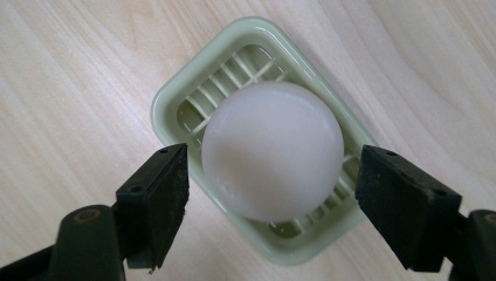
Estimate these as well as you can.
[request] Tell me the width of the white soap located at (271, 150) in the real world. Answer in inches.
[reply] 2.5in.
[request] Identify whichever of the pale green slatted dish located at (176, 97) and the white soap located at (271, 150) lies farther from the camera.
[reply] The pale green slatted dish.
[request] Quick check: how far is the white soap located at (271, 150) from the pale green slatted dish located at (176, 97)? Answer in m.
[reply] 0.060m.
